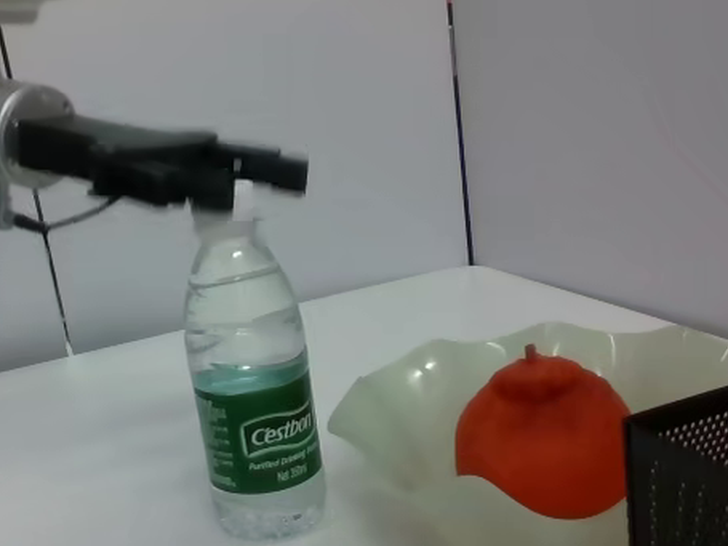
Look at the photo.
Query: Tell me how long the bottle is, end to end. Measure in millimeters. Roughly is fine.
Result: 162mm
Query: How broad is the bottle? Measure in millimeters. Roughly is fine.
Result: 58mm
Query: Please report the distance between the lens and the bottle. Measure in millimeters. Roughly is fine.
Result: 460mm
